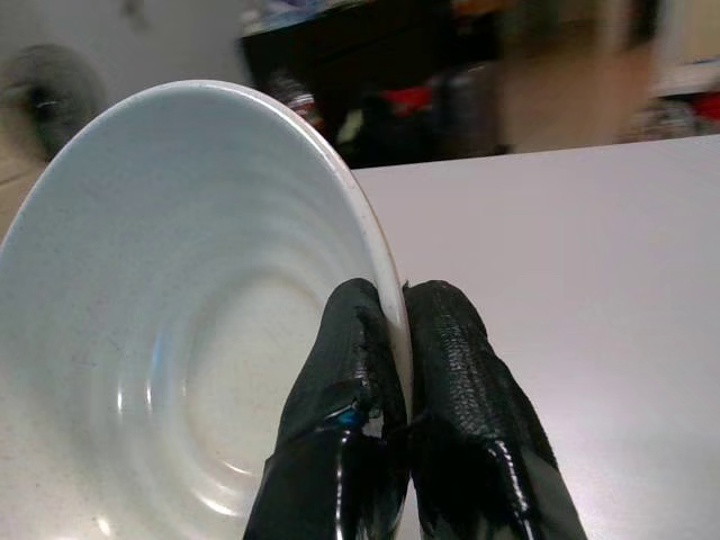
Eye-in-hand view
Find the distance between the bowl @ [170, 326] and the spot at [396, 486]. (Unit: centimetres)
Approximately 12 cm

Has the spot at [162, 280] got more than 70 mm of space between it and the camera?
Yes

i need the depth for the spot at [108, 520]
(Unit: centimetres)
Approximately 14 cm

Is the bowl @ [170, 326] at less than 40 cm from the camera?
Yes

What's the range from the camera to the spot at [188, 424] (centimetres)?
Approximately 15 cm

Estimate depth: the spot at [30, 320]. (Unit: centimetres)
Approximately 15 cm

